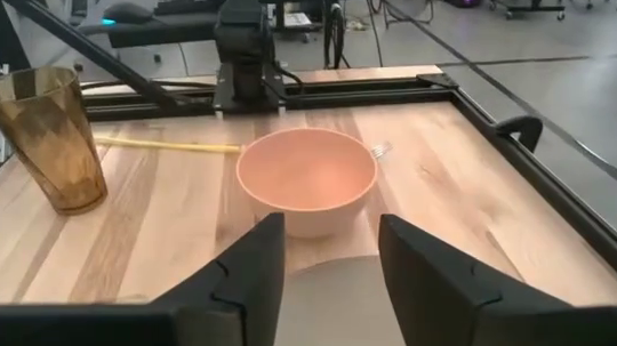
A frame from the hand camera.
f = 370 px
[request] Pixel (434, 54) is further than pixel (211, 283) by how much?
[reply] Pixel (434, 54) sits deeper in the scene than pixel (211, 283), by 3262mm.
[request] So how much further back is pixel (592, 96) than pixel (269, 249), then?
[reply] Relative to pixel (269, 249), pixel (592, 96) is further back by 2590mm.
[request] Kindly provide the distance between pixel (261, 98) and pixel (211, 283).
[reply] The vector from pixel (261, 98) to pixel (211, 283) has a length of 597mm.
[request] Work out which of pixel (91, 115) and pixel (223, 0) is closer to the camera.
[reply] Between pixel (91, 115) and pixel (223, 0), the one closer to the camera is pixel (91, 115).
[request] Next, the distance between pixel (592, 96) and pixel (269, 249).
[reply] Measured point to point, pixel (592, 96) and pixel (269, 249) are 3345mm apart.
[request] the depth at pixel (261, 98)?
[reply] Pixel (261, 98) has a depth from the camera of 638mm.
